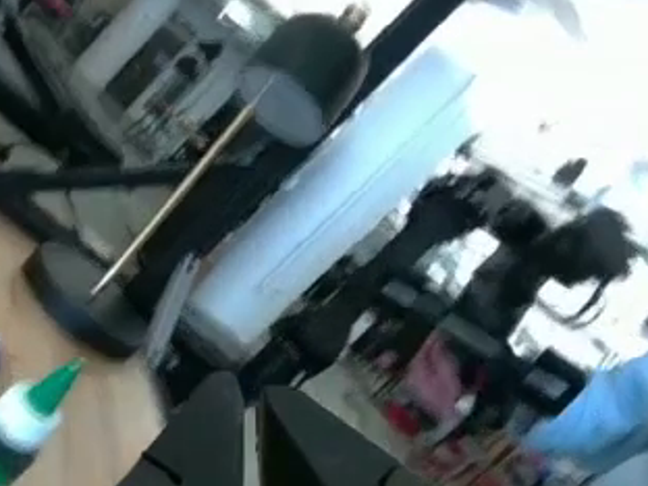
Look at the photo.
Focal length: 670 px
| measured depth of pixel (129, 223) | 65 centimetres |
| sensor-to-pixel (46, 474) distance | 31 centimetres |
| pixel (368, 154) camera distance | 85 centimetres |
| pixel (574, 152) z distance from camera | 377 centimetres |
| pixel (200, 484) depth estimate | 7 centimetres |
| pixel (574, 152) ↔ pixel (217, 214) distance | 346 centimetres |
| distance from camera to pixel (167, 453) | 7 centimetres |
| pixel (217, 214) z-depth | 61 centimetres |
